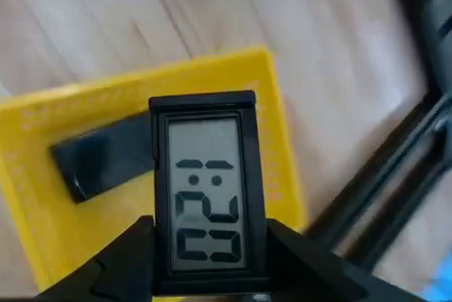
- Test: the black digital clock near <210, 218> width greater than 0.02 m? Yes or no?
- Yes.
- which is deeper the yellow tray near <67, 229> or the black digital clock near <210, 218>
Reply in plain English.
- Checking the yellow tray near <67, 229> against the black digital clock near <210, 218>, the farther from the camera turns out to be the yellow tray.
- longest dimension the black digital clock near <210, 218>
(Unit: m) No need to be exact. Reply in plain English.
- The object referred to as the black digital clock near <210, 218> is roughly 0.06 m long.
